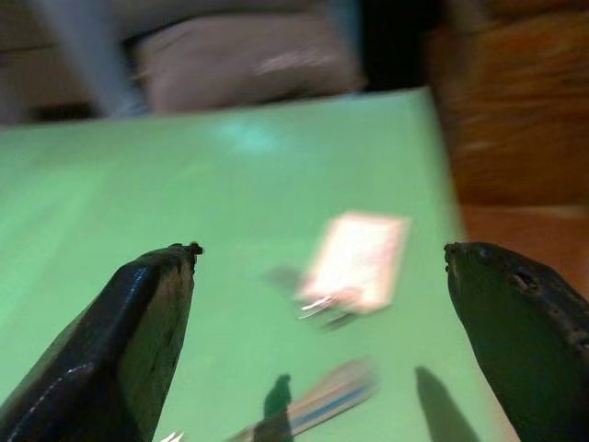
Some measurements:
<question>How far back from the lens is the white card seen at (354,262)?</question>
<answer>Roughly 0.227 metres.</answer>
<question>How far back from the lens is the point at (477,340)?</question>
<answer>Roughly 0.090 metres.</answer>
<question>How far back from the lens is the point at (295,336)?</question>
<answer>Roughly 0.203 metres.</answer>
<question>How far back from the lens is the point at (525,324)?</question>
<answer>Roughly 0.070 metres.</answer>
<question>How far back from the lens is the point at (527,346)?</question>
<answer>Roughly 0.070 metres.</answer>
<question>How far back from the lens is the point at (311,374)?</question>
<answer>Roughly 0.188 metres.</answer>
